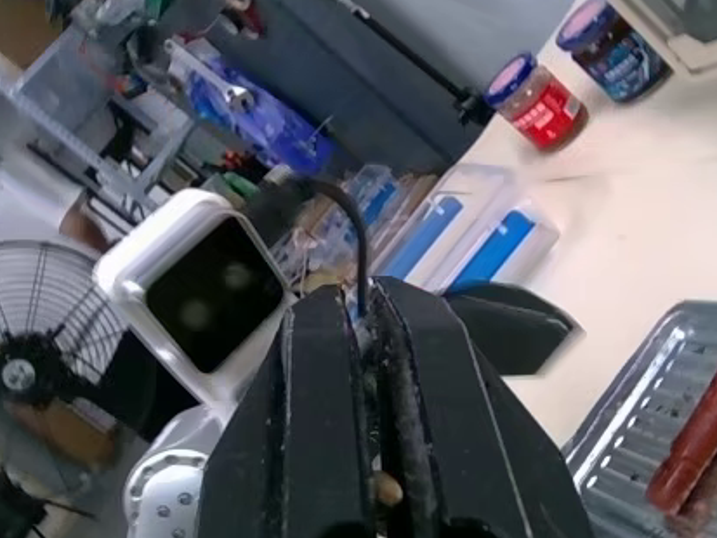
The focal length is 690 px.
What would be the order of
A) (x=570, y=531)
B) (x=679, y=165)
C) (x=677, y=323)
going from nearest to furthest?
(x=570, y=531)
(x=677, y=323)
(x=679, y=165)

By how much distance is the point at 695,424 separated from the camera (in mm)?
305

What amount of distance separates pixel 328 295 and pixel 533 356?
12.0 cm

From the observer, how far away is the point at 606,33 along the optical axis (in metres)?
0.556

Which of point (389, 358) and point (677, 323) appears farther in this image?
point (677, 323)

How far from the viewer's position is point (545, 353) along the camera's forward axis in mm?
188

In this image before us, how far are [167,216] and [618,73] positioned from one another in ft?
1.572

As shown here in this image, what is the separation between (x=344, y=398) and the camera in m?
0.068

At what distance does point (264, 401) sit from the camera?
70 mm

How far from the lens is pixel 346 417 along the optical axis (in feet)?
0.217

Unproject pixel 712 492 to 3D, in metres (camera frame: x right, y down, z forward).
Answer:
(0.150, 0.094, 0.295)

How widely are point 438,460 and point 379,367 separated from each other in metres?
0.020

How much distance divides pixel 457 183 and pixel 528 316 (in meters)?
0.548

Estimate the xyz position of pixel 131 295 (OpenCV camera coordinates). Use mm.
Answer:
(-68, 8, 201)

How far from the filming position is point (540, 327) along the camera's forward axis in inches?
7.60

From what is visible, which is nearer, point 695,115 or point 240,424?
point 240,424

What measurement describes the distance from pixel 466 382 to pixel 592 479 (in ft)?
1.020

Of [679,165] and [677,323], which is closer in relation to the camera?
[677,323]

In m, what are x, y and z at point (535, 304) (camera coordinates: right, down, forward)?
(0.052, 0.010, 0.202)

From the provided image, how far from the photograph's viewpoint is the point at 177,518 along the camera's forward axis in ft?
0.925

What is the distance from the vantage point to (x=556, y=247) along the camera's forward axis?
557 mm

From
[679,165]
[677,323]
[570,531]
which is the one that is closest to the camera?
[570,531]

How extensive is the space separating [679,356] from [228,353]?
25.0 centimetres
